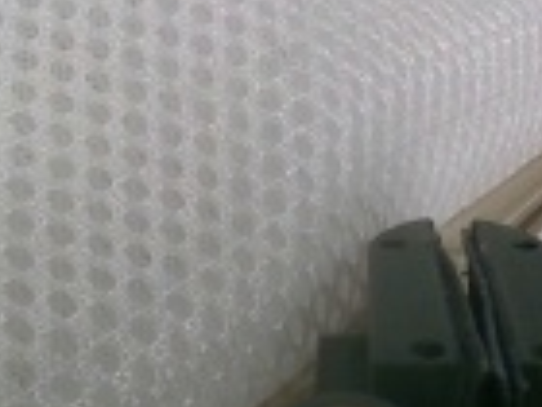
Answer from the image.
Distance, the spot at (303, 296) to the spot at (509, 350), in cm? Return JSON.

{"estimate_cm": 3.4}

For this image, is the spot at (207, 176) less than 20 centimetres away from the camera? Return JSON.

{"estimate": true}

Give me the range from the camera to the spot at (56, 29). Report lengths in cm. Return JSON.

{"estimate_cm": 11.0}

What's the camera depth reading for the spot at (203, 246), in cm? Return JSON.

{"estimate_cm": 11.5}

